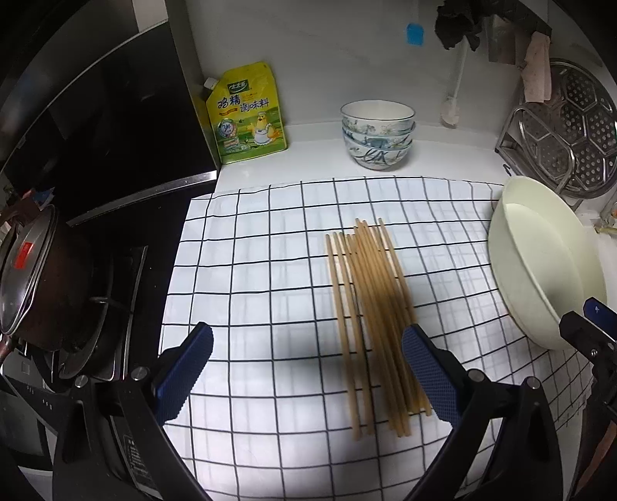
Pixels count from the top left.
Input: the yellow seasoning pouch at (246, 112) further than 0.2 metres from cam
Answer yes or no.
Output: Yes.
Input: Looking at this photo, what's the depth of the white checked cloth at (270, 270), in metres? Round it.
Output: 0.27 metres.
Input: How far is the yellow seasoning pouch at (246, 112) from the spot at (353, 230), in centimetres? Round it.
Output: 28 centimetres.
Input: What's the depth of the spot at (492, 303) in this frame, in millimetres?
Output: 232 millimetres.
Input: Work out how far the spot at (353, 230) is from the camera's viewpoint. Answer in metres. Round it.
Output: 0.30 metres.
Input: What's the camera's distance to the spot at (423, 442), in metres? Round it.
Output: 0.16 metres.
